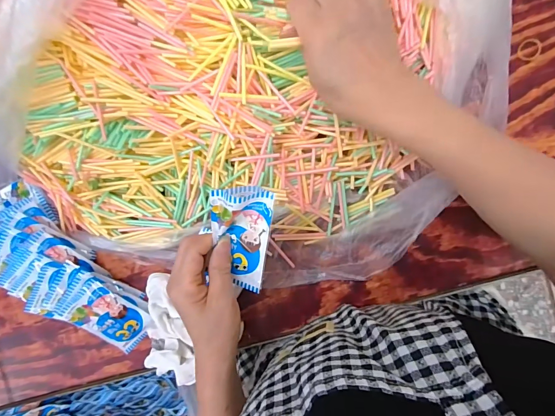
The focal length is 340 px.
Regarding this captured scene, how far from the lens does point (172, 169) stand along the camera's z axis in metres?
0.408

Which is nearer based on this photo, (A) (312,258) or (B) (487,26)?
(B) (487,26)

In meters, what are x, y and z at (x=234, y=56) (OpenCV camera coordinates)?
(-0.046, -0.157, 0.363)

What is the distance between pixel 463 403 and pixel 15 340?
1.739 ft

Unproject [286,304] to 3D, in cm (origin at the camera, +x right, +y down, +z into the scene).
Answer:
(1.0, 12.1, 42.5)

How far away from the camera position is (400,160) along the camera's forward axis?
1.276 ft

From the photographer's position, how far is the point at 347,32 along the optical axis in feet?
0.894

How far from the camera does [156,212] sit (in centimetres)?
40.4

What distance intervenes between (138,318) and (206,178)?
0.198 metres

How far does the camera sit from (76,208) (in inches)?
15.64

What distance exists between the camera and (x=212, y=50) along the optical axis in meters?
0.360

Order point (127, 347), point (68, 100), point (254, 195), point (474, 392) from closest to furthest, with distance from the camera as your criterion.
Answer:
point (474, 392)
point (254, 195)
point (68, 100)
point (127, 347)

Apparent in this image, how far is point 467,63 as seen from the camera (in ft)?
1.106

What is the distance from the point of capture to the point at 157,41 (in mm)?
352

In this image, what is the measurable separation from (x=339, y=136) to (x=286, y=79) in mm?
85

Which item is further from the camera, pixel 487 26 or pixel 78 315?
pixel 78 315

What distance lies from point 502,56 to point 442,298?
24.6cm

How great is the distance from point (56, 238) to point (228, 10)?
32.3 cm

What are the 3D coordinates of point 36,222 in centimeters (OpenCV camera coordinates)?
(-29.0, 1.7, 38.9)

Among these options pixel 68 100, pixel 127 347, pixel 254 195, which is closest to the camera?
pixel 254 195

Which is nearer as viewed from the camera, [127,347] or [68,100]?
[68,100]

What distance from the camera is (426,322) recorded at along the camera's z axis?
25.9 cm

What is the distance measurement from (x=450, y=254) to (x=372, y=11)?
0.278 m
